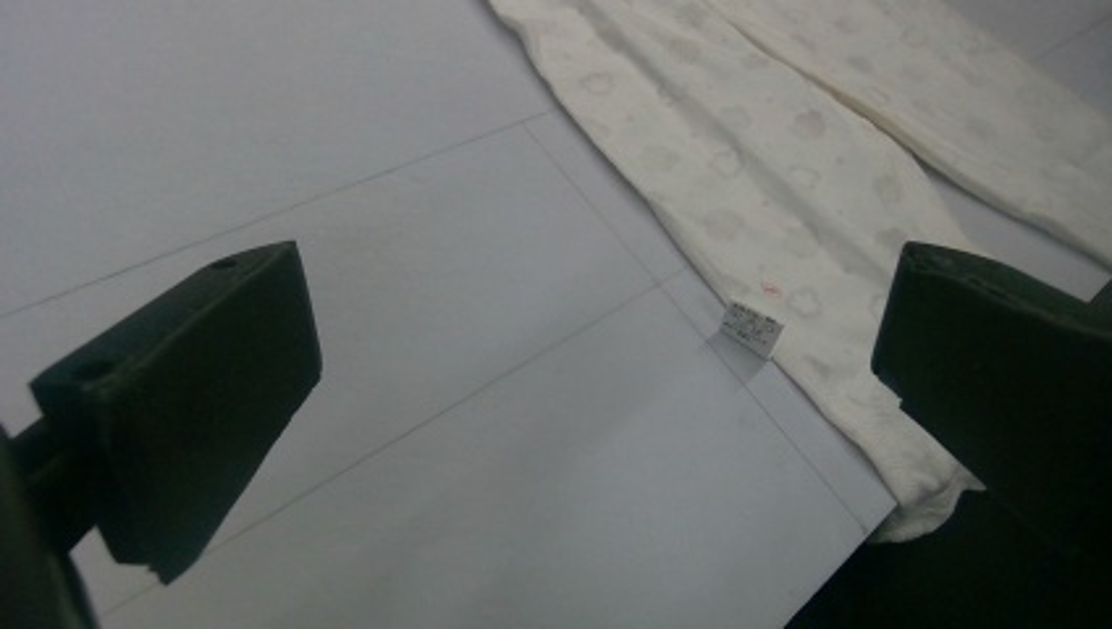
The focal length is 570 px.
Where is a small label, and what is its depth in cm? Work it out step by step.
Position in the image: (754, 326)
Endpoints: (725, 319), (775, 341)
Apparent span = √((775 − 725)² + (341 − 319)²) = 55 px
Real span ≈ 1.8 cm
Distance = focal length × real span ÷ apparent span = 570 × 1.8 ÷ 55 = 18.7 cm
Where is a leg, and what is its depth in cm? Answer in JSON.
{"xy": [788, 169], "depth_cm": 25.3}
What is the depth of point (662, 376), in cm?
19.5
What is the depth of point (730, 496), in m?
0.179
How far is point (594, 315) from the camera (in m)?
0.202
